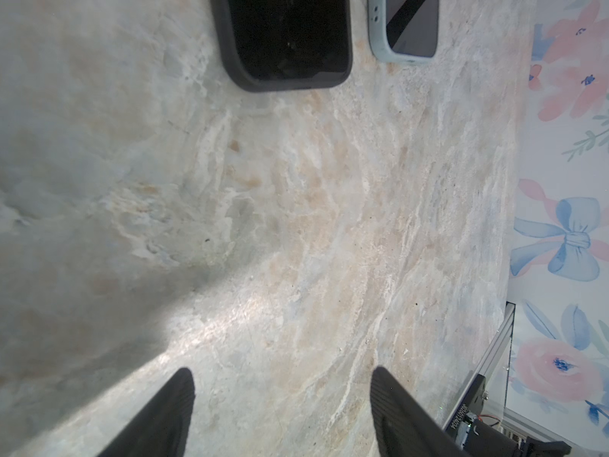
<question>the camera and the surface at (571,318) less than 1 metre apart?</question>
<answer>Yes.</answer>
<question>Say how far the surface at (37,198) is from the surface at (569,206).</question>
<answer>The distance from the surface at (37,198) to the surface at (569,206) is 0.678 metres.</answer>
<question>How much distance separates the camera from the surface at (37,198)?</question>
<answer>From where the picture was taken, the surface at (37,198) is about 0.070 metres away.</answer>
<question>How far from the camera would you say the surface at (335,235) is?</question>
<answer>Measured from the camera, the surface at (335,235) is 0.165 metres away.</answer>
